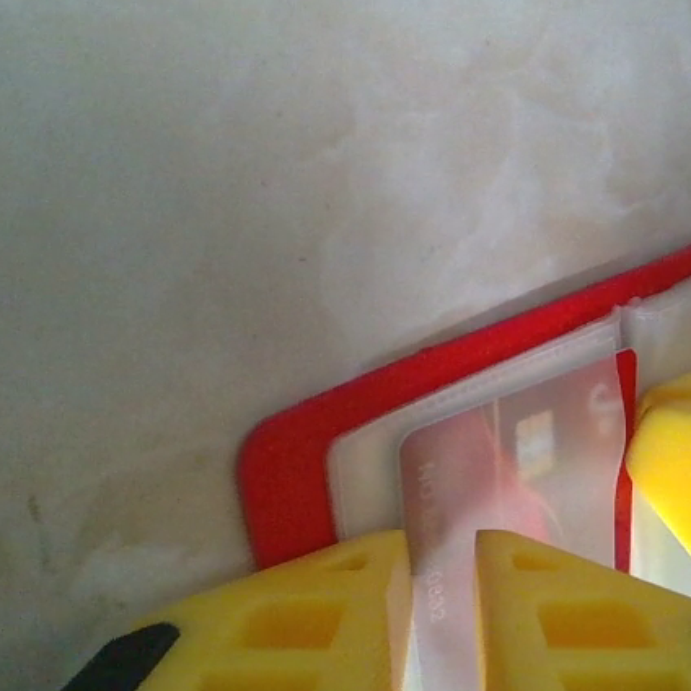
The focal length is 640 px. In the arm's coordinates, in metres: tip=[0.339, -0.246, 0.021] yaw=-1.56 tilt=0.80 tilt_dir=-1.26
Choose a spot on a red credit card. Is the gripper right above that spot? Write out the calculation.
Red credit card: at (541, 452)
Spot straight below the gripper: (428, 554)
Error right in the image ≈ 0.025 m
Error up in the image ≈ 0.010 m
Image right, in the arm's axes = (cos(yaw), sin(yaw)) = (cos(-1.56), sin(-1.56)) = (0.011, -1.000)
Image up, in the arm's axes = (-sin(yaw), cos(yaw)) = (1.000, 0.011)
Move = error right · image right + error up · image up = 0.025 · (0.011, -1.000) + 0.010 · (1.000, 0.011) = (0.010, -0.025) m
Goal = tip + move = (0.339, -0.246) + (0.010, -0.025) = (0.349, -0.271) m
Length of the move = √(0.010² + (-0.025)²) = 0.027 m
Lined up (within 0.02 m)? 0.027 ≥ 0.02, so no
